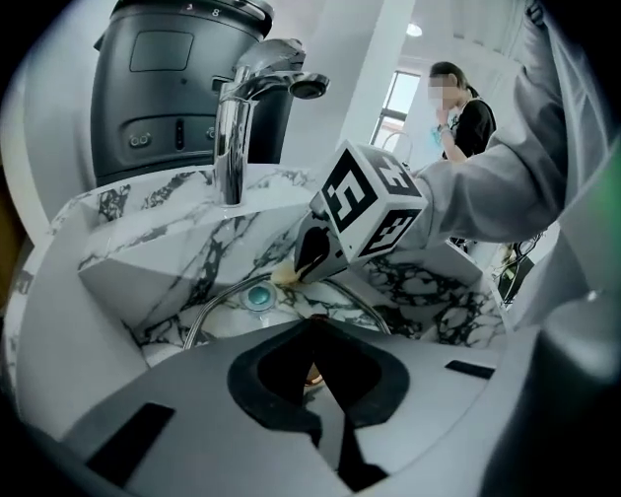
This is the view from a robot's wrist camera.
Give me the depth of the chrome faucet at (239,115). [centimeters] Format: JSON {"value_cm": 12.1}
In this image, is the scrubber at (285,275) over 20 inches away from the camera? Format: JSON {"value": false}
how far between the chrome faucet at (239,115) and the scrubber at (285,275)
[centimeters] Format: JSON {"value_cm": 22.7}
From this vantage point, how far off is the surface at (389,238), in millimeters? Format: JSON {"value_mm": 122}
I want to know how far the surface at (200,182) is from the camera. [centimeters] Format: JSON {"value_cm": 17.4}
